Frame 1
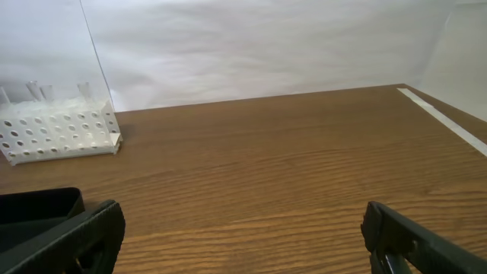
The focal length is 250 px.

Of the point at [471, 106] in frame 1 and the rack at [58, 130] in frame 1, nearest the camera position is the rack at [58, 130] in frame 1.
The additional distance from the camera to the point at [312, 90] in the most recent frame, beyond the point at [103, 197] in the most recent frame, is three hundred three millimetres.
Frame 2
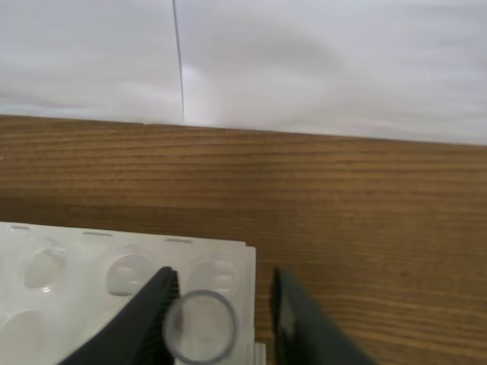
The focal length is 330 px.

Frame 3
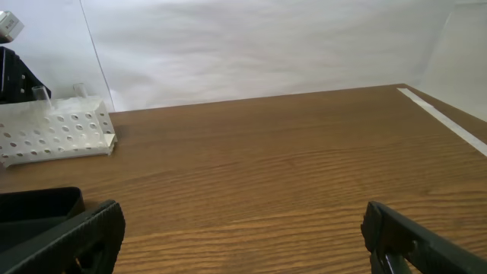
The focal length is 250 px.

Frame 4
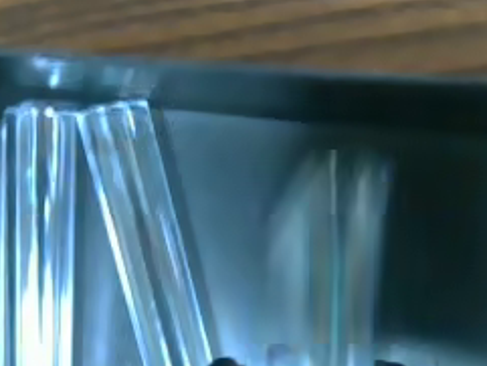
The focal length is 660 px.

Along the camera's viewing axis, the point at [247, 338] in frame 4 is one hundred sixty millimetres out.
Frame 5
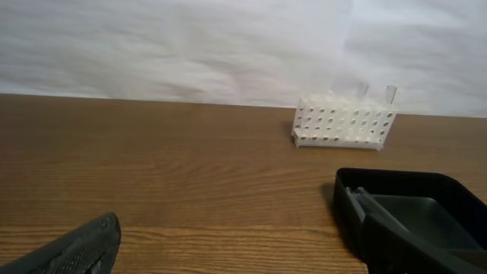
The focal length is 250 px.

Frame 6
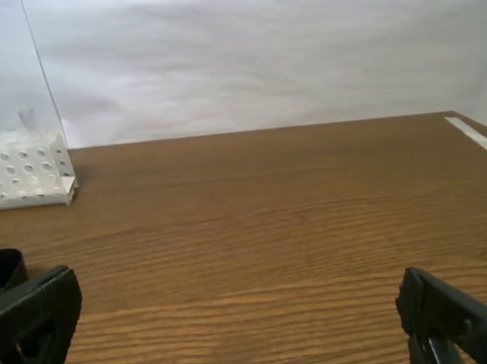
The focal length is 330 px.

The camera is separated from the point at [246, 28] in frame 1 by five hundred fifty-three millimetres.
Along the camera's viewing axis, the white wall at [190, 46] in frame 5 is five hundred sixty-one millimetres out.
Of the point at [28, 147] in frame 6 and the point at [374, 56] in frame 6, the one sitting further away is the point at [374, 56] in frame 6.
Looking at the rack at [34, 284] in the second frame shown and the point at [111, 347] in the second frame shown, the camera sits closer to the point at [111, 347] in the second frame shown.
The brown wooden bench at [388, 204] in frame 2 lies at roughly two hundred fifty-three millimetres from the camera.
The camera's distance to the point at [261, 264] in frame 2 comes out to two hundred nineteen millimetres.
